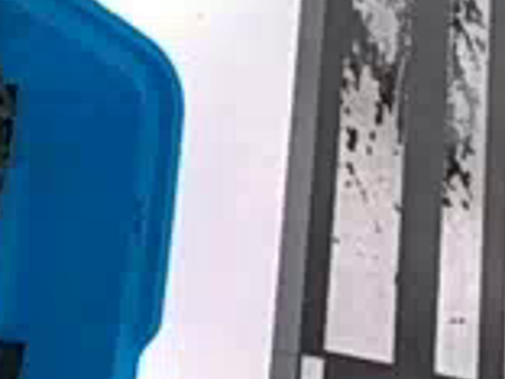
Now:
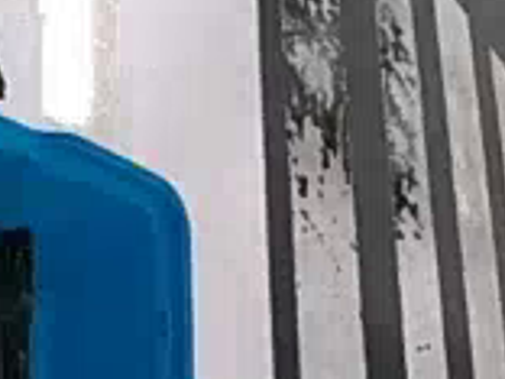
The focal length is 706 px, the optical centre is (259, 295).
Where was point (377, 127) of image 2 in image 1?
[438, 88]
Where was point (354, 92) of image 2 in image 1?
[419, 48]
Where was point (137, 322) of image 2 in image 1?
[112, 206]
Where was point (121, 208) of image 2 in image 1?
[108, 75]
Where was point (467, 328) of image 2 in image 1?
out of view
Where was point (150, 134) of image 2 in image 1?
[167, 18]
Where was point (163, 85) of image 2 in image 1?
out of view
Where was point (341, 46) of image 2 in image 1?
out of view
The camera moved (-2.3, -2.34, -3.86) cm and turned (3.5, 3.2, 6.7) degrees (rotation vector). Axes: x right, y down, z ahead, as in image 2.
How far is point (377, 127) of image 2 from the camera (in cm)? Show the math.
In image 1: (438, 88)
Lens distortion: small
With the camera's turn undone = (438, 88) rotated by (-3.5, -3.2, -6.7) degrees = (372, 120)
Disparity in y = 120 - 127 = -7 px, too small to triangulate
Depth: about 269.3 cm
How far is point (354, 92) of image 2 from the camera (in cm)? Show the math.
In image 1: (419, 48)
Lens distortion: small
With the camera's turn undone = (419, 48) rotated by (-3.5, -3.2, -6.7) degrees = (349, 83)
Disparity in y = 83 - 92 = -9 px, too small to triangulate
Depth: about 257.1 cm
